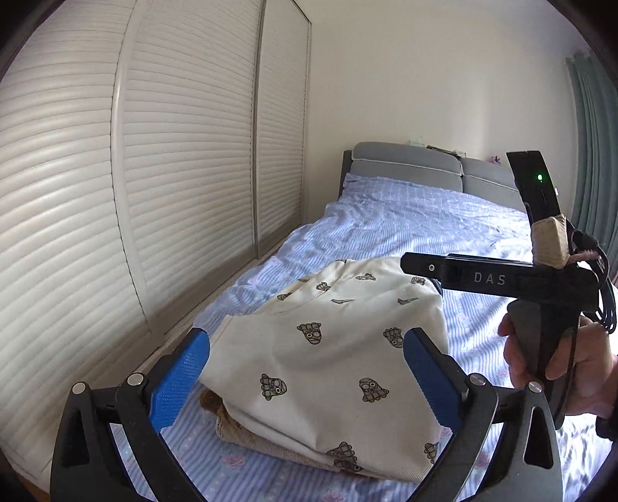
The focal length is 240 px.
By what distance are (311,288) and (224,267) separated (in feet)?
3.59

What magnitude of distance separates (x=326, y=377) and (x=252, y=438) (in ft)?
0.29

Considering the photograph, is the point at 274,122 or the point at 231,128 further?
the point at 274,122

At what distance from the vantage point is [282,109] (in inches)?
58.24

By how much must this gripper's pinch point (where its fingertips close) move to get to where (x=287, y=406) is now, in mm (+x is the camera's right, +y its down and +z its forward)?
(-12, 59, 3)

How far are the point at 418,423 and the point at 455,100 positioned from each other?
7.898 ft

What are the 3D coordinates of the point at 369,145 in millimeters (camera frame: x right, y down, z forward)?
(512, -950, 1709)

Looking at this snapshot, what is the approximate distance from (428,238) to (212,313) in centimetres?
62.6

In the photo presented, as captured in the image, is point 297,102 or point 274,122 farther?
point 297,102

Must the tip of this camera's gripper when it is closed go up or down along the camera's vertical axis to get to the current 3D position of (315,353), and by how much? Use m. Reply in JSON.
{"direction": "down", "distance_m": 0.030}

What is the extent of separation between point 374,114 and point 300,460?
7.416 ft

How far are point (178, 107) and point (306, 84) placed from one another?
159.3 centimetres

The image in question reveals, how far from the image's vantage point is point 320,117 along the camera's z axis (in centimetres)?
189.3

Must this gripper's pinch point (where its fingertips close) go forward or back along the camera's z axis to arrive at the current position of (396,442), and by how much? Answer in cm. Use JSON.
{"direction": "back", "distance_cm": 2.6}

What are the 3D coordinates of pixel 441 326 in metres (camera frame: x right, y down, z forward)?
(0.125, 0.059, 0.188)

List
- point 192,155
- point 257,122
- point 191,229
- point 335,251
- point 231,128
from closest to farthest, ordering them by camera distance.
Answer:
1. point 335,251
2. point 192,155
3. point 191,229
4. point 231,128
5. point 257,122

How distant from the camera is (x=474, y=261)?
12.1 centimetres

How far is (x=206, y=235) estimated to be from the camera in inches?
41.55

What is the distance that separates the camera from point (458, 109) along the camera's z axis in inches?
57.48

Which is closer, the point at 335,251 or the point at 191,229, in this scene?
the point at 335,251

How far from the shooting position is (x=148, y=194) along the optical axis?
0.68m

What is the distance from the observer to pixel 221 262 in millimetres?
1211

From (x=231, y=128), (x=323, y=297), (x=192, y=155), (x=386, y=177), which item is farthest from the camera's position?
(x=386, y=177)

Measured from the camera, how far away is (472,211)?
1103 mm

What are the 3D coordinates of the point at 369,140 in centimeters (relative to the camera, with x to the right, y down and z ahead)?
(56.0, -108.3, 185.2)

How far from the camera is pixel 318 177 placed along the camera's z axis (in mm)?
2126

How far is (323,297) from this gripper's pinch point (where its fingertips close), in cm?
9.5
